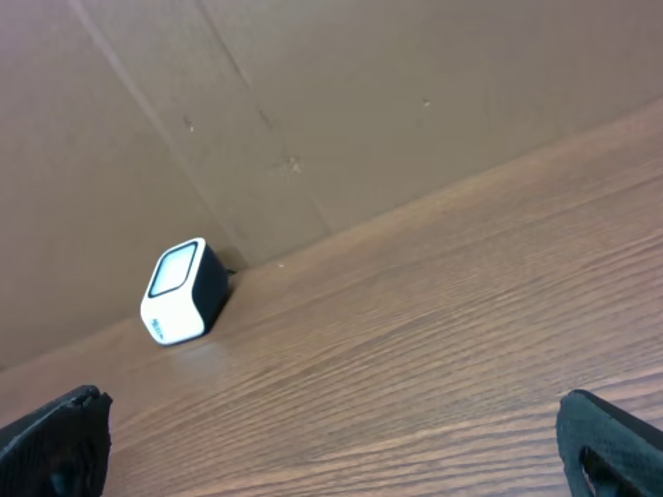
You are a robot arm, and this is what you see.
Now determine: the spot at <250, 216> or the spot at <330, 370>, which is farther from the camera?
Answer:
Between the spot at <250, 216> and the spot at <330, 370>, the one lying at greater depth is the spot at <250, 216>.
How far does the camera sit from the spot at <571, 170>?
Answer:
Measured from the camera, the spot at <571, 170> is 48.3 cm away.
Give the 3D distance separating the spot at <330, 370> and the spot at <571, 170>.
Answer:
The direct distance between the spot at <330, 370> and the spot at <571, 170> works out to 33.8 cm.
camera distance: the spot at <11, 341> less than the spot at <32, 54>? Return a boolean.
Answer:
false
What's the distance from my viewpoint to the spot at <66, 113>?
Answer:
The spot at <66, 113> has a depth from the camera of 62.0 cm.
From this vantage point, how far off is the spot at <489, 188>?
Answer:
The camera's distance to the spot at <489, 188> comes out to 54.2 cm.
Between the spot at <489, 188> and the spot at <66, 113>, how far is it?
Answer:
Between the spot at <66, 113> and the spot at <489, 188>, the distance is 57.3 cm.
